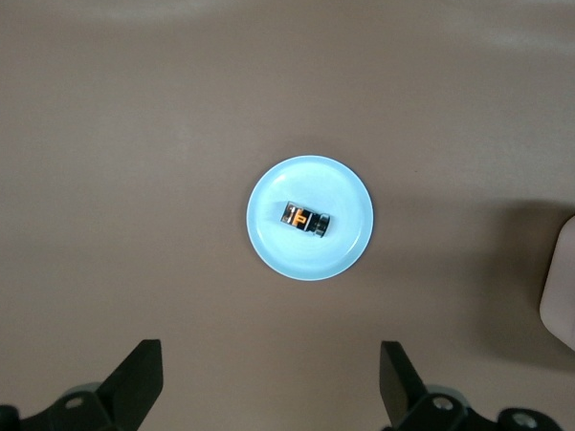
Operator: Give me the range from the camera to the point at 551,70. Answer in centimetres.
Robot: approx. 52.0 cm
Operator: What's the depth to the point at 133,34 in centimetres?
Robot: approx. 55.2 cm
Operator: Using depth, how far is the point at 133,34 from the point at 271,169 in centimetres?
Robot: approx. 28.6 cm
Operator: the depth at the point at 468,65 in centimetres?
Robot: approx. 52.6 cm
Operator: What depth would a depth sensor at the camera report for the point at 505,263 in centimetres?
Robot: approx. 55.3 cm
